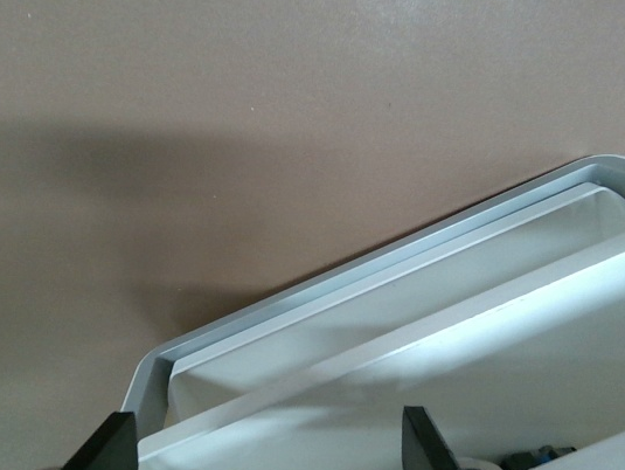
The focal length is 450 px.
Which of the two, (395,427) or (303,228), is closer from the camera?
(395,427)

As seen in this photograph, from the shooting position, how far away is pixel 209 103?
22.2 centimetres

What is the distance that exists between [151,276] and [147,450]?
99mm

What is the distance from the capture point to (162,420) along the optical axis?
225 mm

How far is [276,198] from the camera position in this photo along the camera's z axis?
24.5cm

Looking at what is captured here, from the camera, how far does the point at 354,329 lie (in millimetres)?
242

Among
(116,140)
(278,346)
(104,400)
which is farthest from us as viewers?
(104,400)

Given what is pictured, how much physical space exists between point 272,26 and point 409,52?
0.220 feet

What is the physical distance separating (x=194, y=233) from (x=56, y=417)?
6.40 inches

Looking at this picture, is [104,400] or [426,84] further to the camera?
[104,400]

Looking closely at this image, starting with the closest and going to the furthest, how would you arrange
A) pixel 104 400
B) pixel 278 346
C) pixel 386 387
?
pixel 386 387 < pixel 278 346 < pixel 104 400

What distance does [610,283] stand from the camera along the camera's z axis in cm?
18.0

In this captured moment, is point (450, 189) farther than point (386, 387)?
Yes

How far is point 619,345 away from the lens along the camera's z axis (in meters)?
0.191

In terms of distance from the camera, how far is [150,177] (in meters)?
0.233

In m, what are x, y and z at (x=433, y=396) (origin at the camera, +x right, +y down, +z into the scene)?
(0.052, 0.069, 0.191)

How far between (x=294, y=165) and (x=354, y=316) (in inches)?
3.41

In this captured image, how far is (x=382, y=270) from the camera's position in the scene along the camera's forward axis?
0.251 metres

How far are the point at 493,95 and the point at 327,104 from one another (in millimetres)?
86

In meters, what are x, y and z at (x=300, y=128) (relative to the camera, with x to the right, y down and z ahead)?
(-0.006, -0.054, 0.232)

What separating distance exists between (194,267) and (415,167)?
134 mm

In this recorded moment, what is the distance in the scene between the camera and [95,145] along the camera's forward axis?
0.734 feet

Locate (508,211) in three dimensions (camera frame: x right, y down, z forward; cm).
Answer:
(10.7, -1.3, 24.9)
